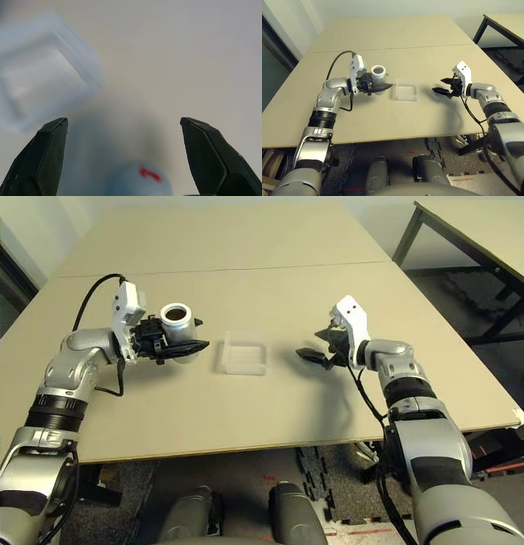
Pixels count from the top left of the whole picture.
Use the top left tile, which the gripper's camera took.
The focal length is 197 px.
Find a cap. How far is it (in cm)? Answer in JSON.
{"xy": [137, 186], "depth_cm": 18.0}
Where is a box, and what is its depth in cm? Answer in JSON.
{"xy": [34, 68], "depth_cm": 26.1}
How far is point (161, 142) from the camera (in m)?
0.202
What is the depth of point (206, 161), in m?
0.093
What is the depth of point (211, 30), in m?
0.291
